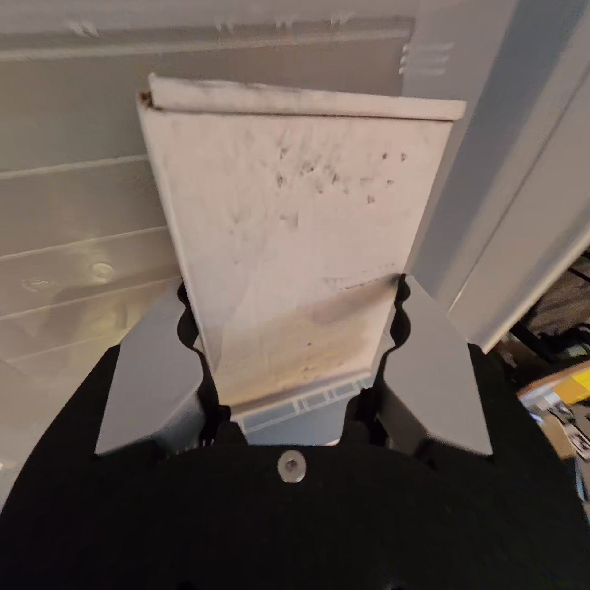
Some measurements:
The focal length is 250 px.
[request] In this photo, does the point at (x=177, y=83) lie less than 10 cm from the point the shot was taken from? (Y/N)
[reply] Y
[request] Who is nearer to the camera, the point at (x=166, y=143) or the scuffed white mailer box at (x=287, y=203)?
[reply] point at (x=166, y=143)
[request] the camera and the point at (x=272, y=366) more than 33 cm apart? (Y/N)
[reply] N
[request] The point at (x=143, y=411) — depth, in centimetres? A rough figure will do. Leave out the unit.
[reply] 6
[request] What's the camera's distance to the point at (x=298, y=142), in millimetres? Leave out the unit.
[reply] 83
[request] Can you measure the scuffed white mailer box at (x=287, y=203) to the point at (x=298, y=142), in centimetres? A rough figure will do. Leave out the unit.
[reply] 2
